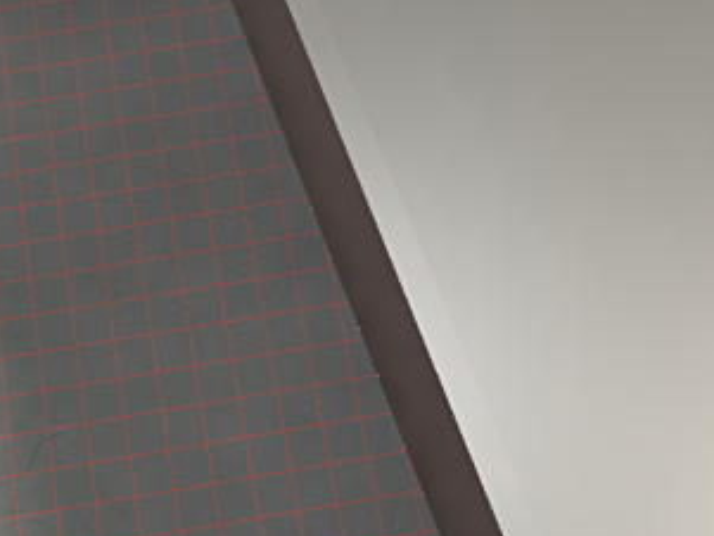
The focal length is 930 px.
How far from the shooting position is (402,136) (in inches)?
8.47

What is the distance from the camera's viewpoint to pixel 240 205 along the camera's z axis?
210 mm

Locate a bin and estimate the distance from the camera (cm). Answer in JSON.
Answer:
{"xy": [641, 155], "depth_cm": 22.3}

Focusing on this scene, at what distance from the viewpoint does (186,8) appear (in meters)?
0.22

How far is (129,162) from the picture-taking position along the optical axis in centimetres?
20.8
